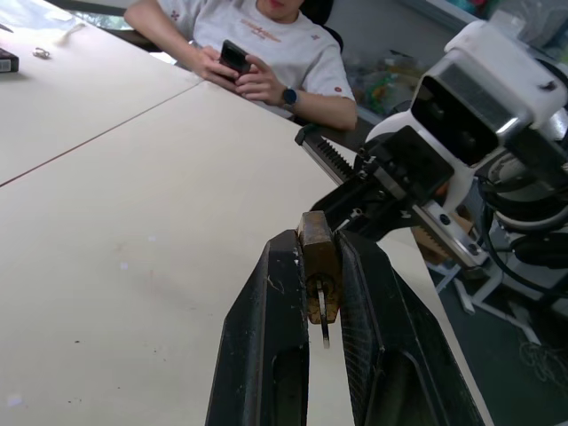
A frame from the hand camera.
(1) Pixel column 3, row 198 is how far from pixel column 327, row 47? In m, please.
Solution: Best guess: 0.890m.
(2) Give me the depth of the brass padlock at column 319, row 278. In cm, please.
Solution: It's 9.0cm away.
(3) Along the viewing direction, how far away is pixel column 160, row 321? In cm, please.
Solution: The depth is 20.8cm.
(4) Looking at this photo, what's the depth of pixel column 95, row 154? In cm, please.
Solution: 31.9cm from the camera.
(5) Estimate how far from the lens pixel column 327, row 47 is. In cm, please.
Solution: Looks like 94.4cm.
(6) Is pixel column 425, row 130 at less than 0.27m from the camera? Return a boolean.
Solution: true
